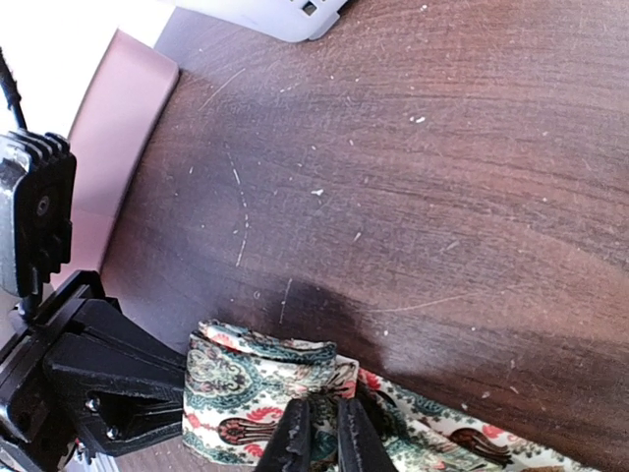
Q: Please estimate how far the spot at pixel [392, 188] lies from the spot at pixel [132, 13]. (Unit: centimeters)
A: 64.7 centimeters
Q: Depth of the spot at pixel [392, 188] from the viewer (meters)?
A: 0.108 meters
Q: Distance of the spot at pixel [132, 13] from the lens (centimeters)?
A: 45.9 centimeters
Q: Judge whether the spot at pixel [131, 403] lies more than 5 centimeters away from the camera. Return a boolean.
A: True
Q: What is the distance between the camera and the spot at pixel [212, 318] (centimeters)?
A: 15.8 centimeters
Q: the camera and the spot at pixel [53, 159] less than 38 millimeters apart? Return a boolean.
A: False
